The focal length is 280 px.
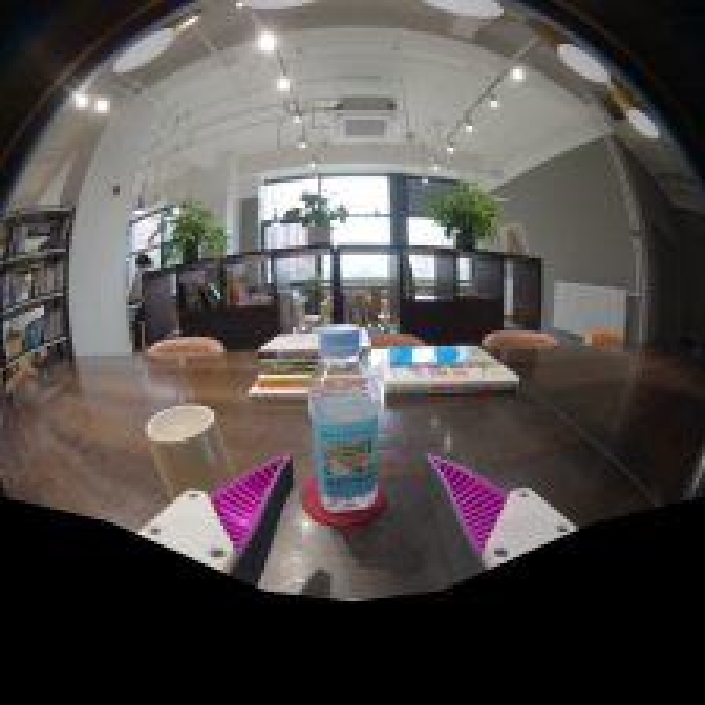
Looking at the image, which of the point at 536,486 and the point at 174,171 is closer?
the point at 536,486

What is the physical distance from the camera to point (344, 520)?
8.60 inches

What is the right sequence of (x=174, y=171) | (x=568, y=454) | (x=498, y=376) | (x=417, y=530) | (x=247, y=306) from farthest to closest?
(x=174, y=171)
(x=247, y=306)
(x=498, y=376)
(x=568, y=454)
(x=417, y=530)

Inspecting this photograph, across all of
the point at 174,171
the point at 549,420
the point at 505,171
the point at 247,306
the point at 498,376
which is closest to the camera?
the point at 549,420

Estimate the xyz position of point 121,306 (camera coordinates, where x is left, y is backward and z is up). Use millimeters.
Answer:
(2510, -2120, 484)

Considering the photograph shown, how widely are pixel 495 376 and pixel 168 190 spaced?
7207 millimetres

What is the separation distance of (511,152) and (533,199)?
120.2 centimetres

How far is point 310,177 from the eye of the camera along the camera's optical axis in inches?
209.11

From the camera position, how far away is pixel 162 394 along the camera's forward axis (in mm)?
504

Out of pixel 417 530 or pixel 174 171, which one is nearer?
pixel 417 530

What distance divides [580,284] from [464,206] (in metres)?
2.462

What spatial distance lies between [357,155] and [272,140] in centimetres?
182.8

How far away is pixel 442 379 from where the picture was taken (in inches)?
19.79

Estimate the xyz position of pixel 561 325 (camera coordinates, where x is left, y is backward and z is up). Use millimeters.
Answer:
(-2981, -3079, 371)

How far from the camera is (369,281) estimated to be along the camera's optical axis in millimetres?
5655

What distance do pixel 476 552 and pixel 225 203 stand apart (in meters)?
6.240

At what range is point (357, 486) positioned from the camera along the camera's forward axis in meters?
0.222

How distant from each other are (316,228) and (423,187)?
16.561ft

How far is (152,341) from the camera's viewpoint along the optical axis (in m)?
1.764

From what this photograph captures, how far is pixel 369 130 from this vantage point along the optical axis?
275.2 centimetres

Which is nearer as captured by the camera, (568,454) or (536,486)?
(536,486)

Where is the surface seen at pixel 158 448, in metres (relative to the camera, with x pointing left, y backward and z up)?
(0.177, -0.192, -0.088)

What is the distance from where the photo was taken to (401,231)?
5.599 m
